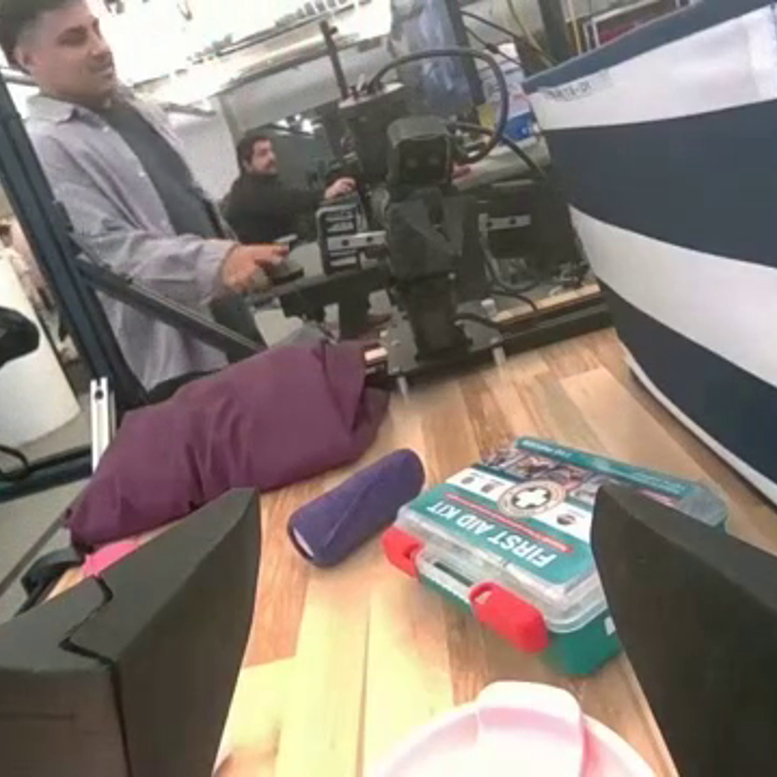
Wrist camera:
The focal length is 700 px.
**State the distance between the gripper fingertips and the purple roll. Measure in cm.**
About 37.1 cm.

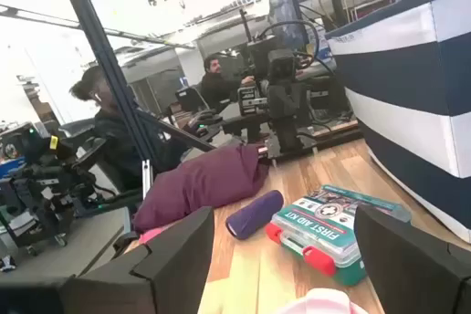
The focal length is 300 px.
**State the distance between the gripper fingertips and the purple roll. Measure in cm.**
About 37.3 cm.

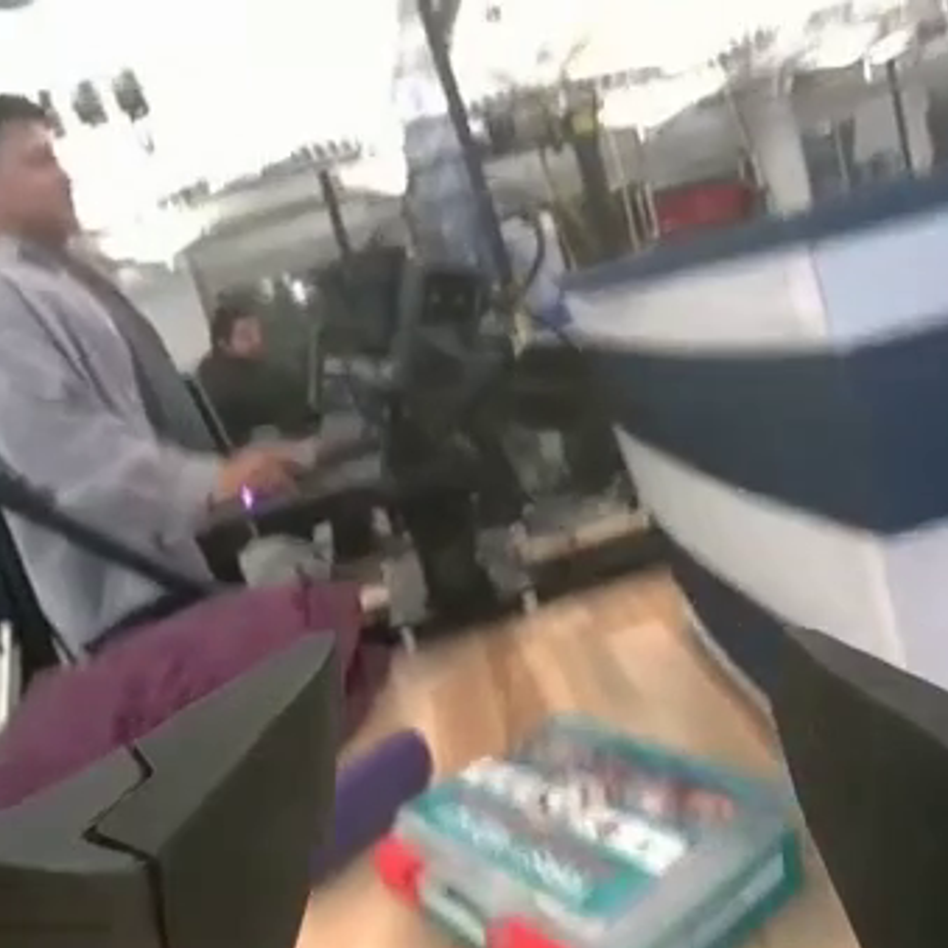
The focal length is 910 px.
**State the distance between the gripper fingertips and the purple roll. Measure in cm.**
About 41.1 cm.

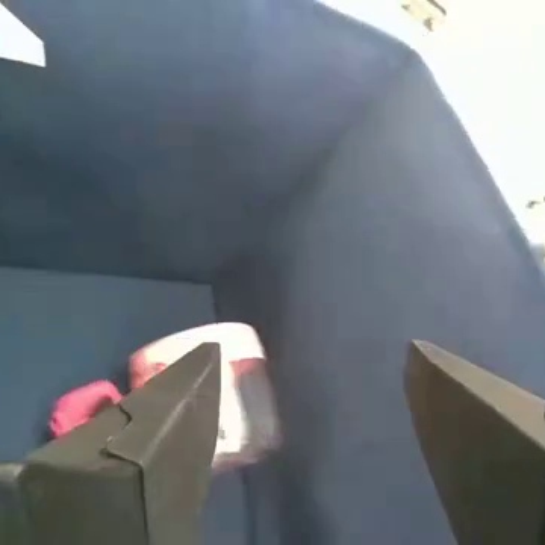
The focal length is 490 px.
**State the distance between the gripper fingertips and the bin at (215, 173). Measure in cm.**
About 24.1 cm.

